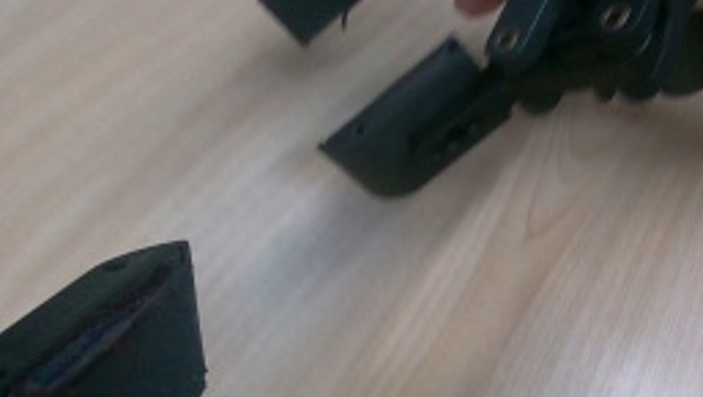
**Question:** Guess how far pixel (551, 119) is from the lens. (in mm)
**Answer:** The depth is 241 mm.

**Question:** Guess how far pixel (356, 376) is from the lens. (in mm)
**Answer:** The depth is 171 mm.

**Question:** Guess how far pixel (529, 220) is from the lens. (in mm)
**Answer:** The depth is 209 mm.

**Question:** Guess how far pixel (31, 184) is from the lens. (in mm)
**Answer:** The depth is 206 mm.

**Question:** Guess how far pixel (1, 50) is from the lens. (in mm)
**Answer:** The depth is 243 mm.

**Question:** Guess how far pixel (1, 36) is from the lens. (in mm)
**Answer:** The depth is 247 mm.

